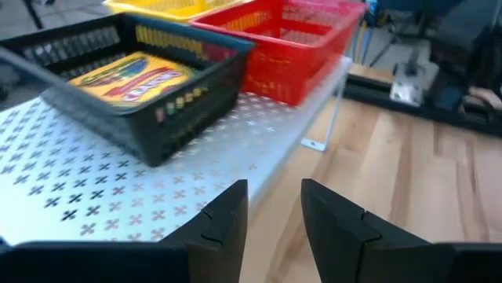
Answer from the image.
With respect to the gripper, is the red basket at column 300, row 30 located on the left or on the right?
Confirmed: right.
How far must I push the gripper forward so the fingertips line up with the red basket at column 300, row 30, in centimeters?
23.5 centimeters along the approach axis.
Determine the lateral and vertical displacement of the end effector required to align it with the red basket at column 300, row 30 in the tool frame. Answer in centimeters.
It's 4.6 centimeters right and 8.0 centimeters up.
